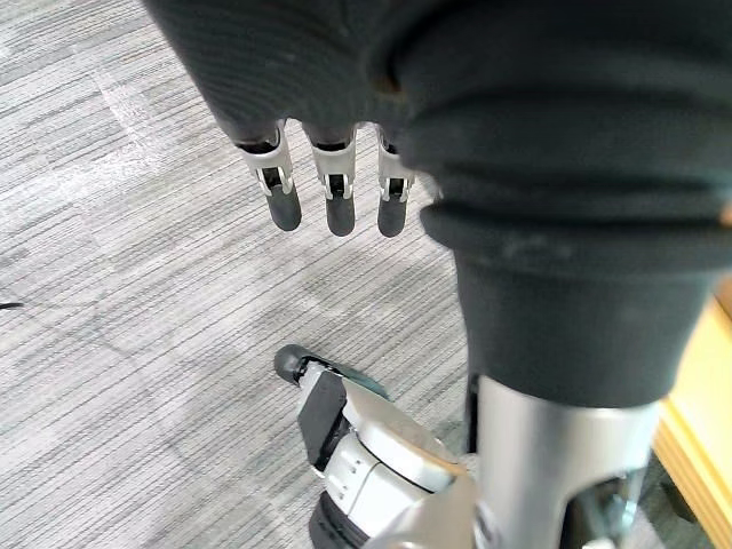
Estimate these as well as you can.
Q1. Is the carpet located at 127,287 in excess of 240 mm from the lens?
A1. Yes

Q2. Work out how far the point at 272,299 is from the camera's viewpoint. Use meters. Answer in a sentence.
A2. In this image, the depth of the point at 272,299 is roughly 0.554 m.

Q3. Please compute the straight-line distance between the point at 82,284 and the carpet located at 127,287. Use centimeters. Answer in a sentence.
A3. The vector from the point at 82,284 to the carpet located at 127,287 has a length of 6.4 cm.

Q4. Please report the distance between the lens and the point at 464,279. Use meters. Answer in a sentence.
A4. Relative to the camera, the point at 464,279 sits at a depth of 0.074 m.

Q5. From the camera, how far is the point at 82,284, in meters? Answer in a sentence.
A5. The range from the camera to the point at 82,284 is 0.523 m.

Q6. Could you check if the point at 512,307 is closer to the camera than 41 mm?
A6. No

